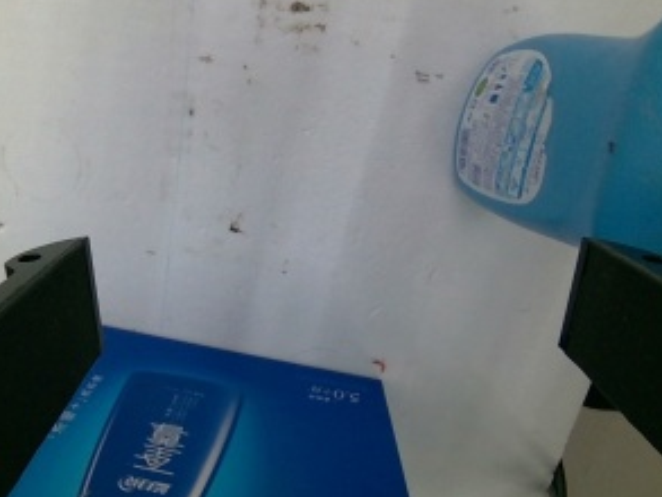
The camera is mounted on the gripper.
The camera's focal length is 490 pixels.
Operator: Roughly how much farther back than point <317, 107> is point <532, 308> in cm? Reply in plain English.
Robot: The gap is 4.3 centimetres.
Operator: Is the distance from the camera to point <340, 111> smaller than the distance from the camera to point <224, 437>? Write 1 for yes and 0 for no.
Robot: 0
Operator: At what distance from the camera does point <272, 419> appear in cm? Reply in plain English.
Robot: Close to 27.0 centimetres.
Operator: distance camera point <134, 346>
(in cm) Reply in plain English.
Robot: That's 30.4 centimetres.
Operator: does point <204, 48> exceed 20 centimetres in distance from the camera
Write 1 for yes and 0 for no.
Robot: 1
